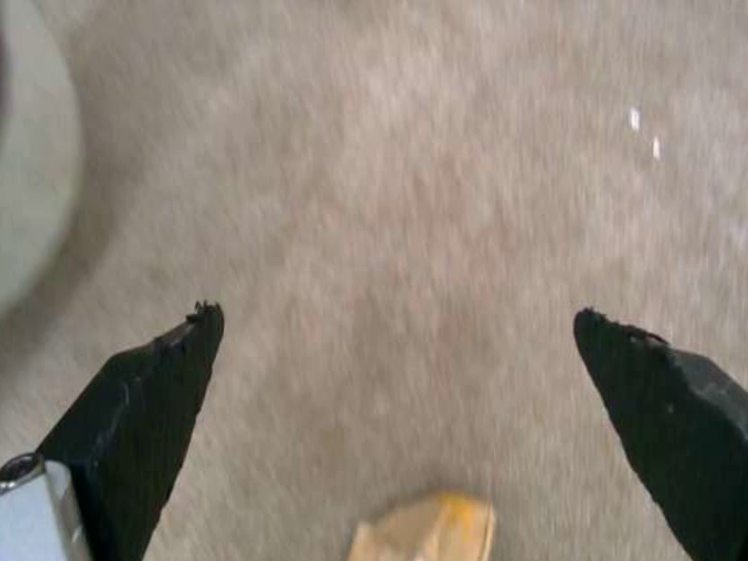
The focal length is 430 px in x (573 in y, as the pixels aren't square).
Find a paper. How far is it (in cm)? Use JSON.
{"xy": [424, 554], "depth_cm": 24.7}
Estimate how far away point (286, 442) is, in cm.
32.1
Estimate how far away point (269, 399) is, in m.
0.331
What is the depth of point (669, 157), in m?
0.386
